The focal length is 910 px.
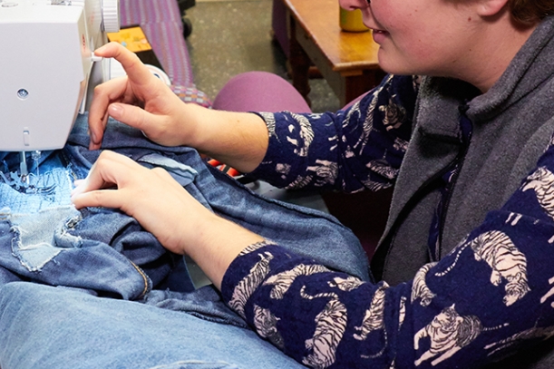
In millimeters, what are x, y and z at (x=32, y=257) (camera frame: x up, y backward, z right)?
(-79, -970, -263)

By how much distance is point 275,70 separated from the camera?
4.11 m

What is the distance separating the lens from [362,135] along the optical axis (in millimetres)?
1343

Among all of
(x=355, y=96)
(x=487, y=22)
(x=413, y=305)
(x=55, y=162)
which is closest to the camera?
(x=413, y=305)

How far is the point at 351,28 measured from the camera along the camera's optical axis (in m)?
2.87

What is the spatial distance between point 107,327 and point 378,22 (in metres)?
0.47

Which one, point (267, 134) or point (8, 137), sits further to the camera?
point (267, 134)

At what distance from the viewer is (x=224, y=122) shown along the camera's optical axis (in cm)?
129

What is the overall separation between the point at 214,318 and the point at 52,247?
200 millimetres

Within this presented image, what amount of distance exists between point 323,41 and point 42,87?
1867 mm

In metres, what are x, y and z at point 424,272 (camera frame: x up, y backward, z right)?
(-0.08, -0.87, 0.14)

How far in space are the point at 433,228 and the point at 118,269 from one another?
426 mm

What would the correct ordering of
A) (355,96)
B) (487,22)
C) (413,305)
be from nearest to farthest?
(413,305)
(487,22)
(355,96)

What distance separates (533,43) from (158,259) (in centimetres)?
49

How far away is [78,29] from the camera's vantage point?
104cm

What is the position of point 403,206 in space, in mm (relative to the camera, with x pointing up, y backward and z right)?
(-29, -1197, 167)

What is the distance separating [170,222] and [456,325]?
1.13 feet

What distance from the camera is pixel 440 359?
0.84m

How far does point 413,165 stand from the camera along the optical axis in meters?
1.20

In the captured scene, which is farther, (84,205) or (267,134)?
(267,134)

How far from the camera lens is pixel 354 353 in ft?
2.76

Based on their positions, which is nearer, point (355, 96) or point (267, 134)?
point (267, 134)

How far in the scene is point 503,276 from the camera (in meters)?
0.82
